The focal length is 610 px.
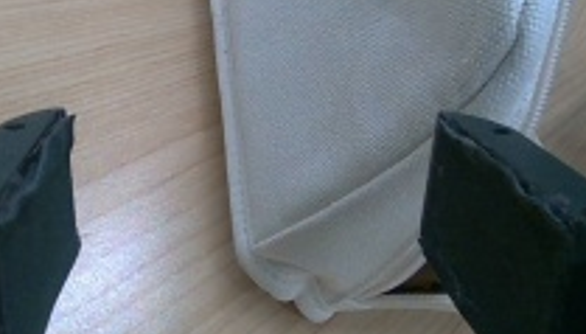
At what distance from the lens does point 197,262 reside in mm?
175

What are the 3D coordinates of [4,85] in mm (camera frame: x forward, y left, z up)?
(179, 90, 25)

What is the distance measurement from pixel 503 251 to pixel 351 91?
6.1 centimetres

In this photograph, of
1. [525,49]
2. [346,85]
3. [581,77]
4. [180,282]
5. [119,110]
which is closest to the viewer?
[525,49]

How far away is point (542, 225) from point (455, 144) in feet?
0.069

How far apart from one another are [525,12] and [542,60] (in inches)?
0.40

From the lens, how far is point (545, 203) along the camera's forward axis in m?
0.082

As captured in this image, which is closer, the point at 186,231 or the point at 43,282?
the point at 43,282

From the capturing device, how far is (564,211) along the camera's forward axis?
7.9 cm

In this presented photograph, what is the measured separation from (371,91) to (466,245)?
0.047 meters

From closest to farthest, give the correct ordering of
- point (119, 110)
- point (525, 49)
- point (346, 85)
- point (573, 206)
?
point (573, 206) → point (525, 49) → point (346, 85) → point (119, 110)

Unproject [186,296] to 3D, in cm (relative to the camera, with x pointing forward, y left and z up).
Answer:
(16.7, 3.0, -3.6)

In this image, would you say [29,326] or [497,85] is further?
[497,85]

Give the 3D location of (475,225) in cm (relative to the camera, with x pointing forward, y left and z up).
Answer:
(9.5, -2.7, -0.9)

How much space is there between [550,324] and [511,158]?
0.023 metres

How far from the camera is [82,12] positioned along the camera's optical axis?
0.212 m

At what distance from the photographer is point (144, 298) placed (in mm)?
161

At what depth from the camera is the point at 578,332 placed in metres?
0.082

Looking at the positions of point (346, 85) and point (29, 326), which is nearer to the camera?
point (29, 326)

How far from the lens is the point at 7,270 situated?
0.242 feet

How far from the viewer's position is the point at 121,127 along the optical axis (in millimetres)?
190

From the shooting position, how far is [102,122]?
0.618 feet
